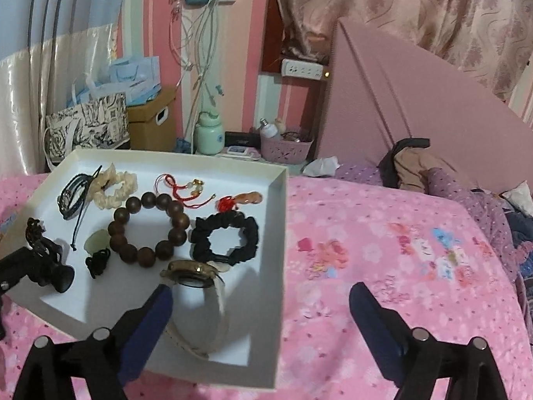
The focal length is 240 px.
(1) I need the black scrunchie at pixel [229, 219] at the pink headboard at pixel [391, 90]. Do I move it left or right in the picture?
Solution: right
(2) Based on the image, is the black scrunchie less than 0.1 metres across?
Solution: Yep
(3) To get to the pink headboard at pixel [391, 90] in this view, which way must the wristwatch slide, left or right?
Solution: right
(4) If the robot picked up the black scrunchie and carried it to the pink headboard at pixel [391, 90], would that object end up farther from the camera or closer to it than where it started?
Solution: farther
(5) On screen, must the pink headboard at pixel [391, 90] move down or up to reach the black scrunchie?
Solution: down
